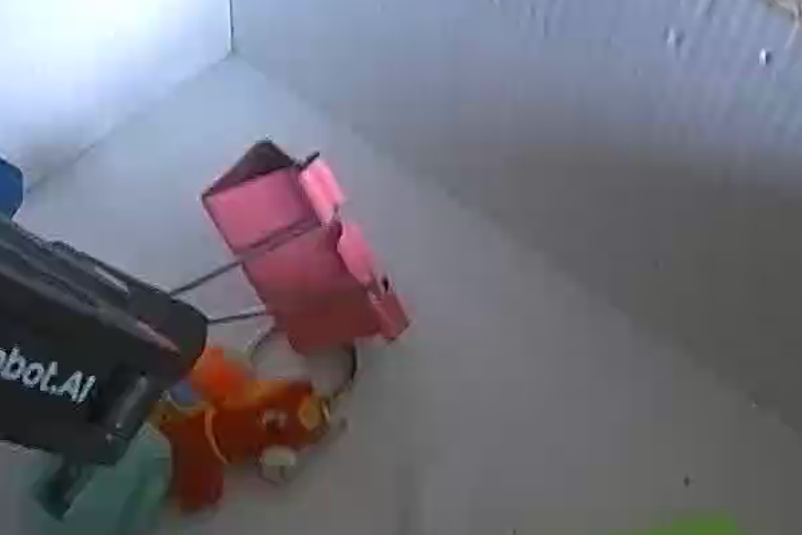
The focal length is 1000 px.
If a scanner read this picture from top to bottom, which of the orange toy or the pink binder clip would get scanned first?
the pink binder clip
If pixel rows were numbered from the bottom of the photo upward, which of the pink binder clip or the orange toy would sit on a lower-numbered row?
the orange toy
If the image were cropped to keep only x < width / 2, would the orange toy be cut out?
no
